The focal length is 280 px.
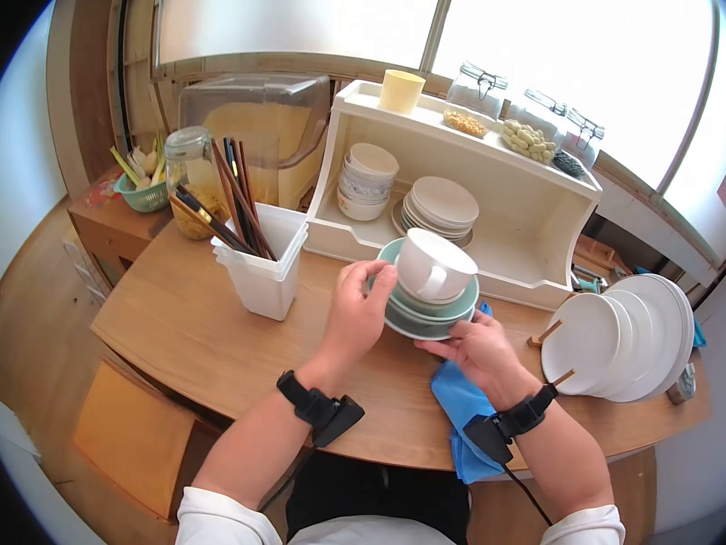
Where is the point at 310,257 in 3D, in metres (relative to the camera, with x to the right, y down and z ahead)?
(-0.102, -0.028, 0.534)

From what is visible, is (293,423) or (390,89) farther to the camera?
(390,89)

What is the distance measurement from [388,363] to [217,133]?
1.931 feet

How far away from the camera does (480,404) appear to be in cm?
32.1

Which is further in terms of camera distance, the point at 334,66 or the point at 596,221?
the point at 596,221

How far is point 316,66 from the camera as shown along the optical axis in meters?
0.545

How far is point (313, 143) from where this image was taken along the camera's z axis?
530 mm

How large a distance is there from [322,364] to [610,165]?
0.845 m

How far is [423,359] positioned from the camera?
0.411m

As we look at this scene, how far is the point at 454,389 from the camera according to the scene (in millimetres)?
358

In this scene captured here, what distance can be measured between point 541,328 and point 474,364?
0.281 metres

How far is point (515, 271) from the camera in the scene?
549 mm

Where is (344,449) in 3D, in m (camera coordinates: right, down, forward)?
(-0.029, 0.235, 0.319)

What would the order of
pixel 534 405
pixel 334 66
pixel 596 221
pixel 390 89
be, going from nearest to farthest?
pixel 534 405 < pixel 390 89 < pixel 334 66 < pixel 596 221

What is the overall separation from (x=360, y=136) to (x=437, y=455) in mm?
655

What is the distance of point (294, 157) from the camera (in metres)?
0.493

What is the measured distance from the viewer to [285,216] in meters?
0.367

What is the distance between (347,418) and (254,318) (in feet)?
0.716

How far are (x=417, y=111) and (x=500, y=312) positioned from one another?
43.0 cm

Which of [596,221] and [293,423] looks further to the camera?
[596,221]

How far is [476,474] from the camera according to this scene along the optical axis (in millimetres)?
280

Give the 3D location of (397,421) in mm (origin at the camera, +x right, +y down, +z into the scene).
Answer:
(44, 205, 346)

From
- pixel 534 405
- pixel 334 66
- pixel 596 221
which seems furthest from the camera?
pixel 596 221
